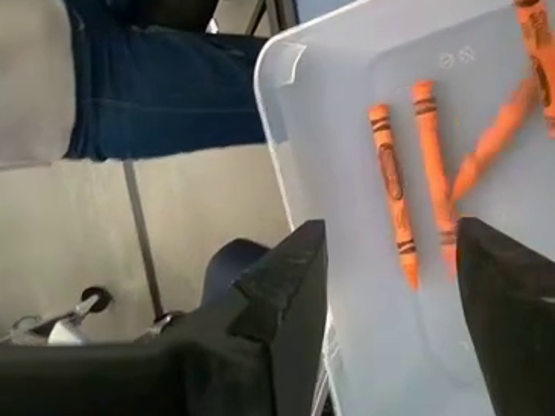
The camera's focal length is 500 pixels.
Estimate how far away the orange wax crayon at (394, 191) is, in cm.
24.5
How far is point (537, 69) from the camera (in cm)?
16.4
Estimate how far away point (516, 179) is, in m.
0.21
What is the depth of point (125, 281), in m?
2.03
